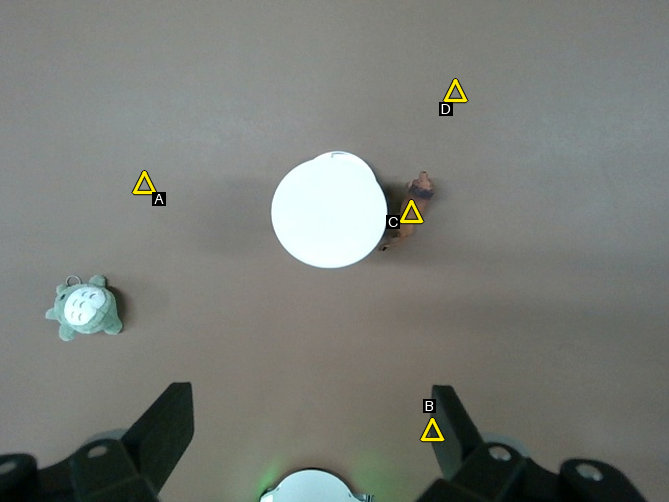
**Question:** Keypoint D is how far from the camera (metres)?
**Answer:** 0.584 meters

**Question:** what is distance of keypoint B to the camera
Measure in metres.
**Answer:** 0.146 meters

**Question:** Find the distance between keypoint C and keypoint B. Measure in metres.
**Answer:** 0.443 meters

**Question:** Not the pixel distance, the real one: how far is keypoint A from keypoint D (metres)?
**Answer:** 0.489 meters

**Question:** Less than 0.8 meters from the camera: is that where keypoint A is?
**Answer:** yep

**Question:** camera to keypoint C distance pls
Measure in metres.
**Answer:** 0.566 meters

